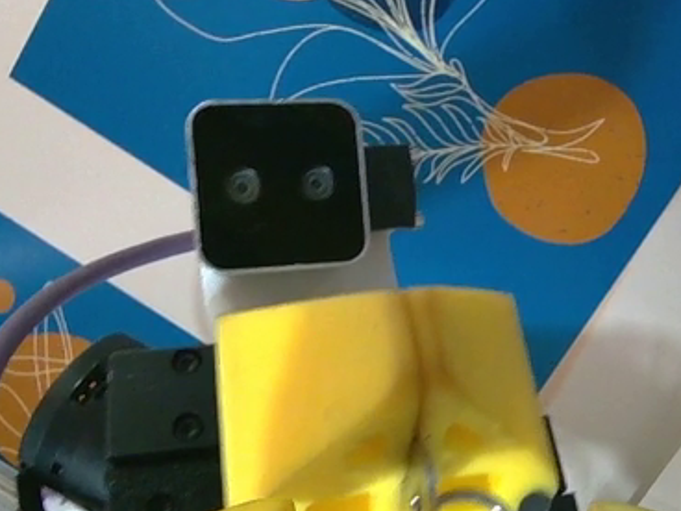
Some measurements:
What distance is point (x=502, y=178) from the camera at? From the viewpoint of this photo, point (x=502, y=178) is 69.4cm away.
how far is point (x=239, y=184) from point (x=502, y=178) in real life The direct distance between point (x=502, y=178) and point (x=239, y=184) works out to 54.2cm.
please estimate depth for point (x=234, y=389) Relative to the camera, point (x=234, y=389) sits at a depth of 10.6cm.
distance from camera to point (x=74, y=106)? The camera is separated from point (x=74, y=106) by 75.6cm.
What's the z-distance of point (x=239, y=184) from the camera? Point (x=239, y=184) has a depth from the camera of 18.6cm.
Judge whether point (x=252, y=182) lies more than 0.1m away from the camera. Yes.
